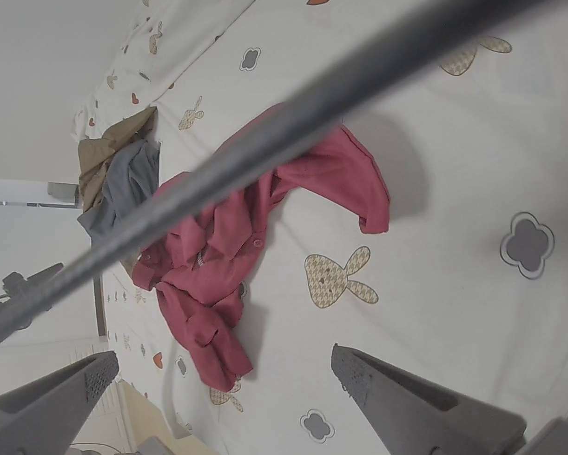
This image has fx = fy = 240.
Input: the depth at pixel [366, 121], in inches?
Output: 9.4
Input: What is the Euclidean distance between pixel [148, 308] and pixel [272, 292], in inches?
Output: 17.5
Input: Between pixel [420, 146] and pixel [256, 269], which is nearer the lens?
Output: pixel [420, 146]
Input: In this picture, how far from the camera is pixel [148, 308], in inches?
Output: 21.8
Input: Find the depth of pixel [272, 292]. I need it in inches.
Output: 12.1
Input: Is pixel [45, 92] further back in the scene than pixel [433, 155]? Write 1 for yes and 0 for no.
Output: 1
